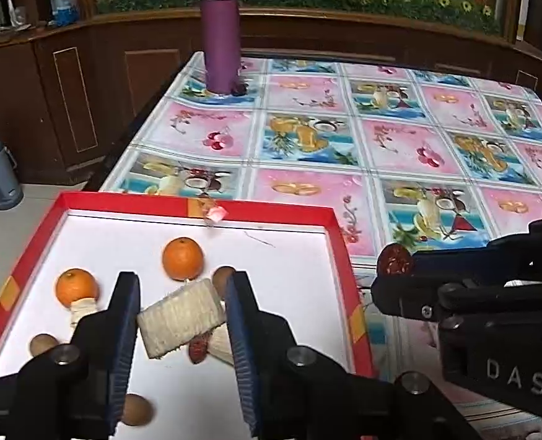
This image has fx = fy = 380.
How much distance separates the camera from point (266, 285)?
around 30.6 cm
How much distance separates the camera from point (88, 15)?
around 121.1 cm
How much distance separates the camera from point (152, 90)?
around 142.7 cm
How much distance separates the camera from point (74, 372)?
around 6.9 cm
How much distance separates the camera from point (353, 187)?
around 42.3 cm
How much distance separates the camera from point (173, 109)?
around 53.1 cm
